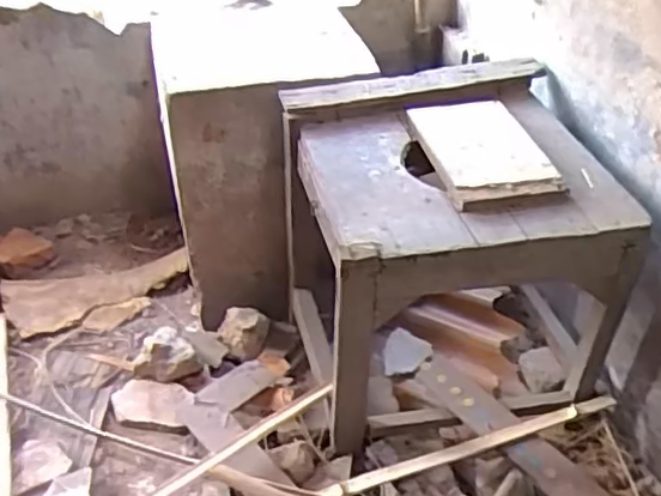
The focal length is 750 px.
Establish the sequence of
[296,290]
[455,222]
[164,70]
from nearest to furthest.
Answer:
1. [455,222]
2. [296,290]
3. [164,70]

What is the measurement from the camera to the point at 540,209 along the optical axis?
3.303ft

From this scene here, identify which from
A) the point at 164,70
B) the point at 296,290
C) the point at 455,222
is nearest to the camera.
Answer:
the point at 455,222

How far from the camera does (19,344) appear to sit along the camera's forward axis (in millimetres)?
1367

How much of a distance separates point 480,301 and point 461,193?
417mm

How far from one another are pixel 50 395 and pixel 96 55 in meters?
0.65

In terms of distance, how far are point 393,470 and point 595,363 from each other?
1.197ft

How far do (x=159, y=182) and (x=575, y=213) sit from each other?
0.90 metres

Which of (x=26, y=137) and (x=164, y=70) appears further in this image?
(x=164, y=70)

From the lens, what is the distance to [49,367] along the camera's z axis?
4.356 feet

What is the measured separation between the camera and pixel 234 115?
120.6 centimetres

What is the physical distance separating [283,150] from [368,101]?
15.7cm

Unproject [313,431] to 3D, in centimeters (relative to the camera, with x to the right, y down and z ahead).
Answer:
(-2.8, 29.3, 120.1)

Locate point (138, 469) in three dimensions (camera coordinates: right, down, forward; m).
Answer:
(-0.294, 0.338, 1.153)

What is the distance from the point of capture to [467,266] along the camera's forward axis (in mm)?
958

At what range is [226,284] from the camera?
1425 millimetres

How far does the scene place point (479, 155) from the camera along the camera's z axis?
1.08 meters

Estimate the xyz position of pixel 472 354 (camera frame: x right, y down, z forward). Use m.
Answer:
(0.259, 0.193, 1.370)

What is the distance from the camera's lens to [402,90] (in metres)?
1.22

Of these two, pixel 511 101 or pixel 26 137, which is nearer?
pixel 511 101

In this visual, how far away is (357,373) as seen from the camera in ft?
3.53

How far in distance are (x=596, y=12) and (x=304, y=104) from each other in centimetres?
45.9

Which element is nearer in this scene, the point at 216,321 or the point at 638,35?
the point at 638,35
